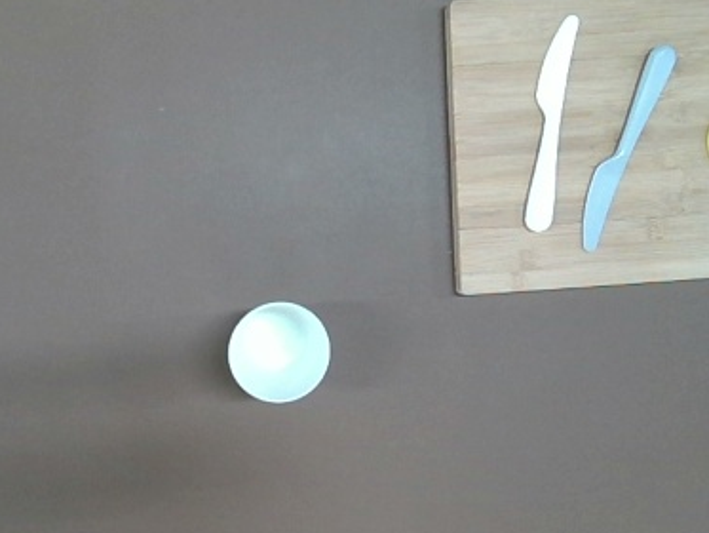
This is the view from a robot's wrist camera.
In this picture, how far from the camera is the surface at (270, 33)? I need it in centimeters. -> 62.0 centimeters
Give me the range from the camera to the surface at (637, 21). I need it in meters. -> 0.658 meters
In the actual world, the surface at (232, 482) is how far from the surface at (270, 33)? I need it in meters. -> 0.382 meters
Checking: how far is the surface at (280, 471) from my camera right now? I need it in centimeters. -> 63.2 centimeters
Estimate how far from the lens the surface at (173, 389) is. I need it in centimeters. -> 61.6 centimeters
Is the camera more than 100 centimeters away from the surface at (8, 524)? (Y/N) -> N
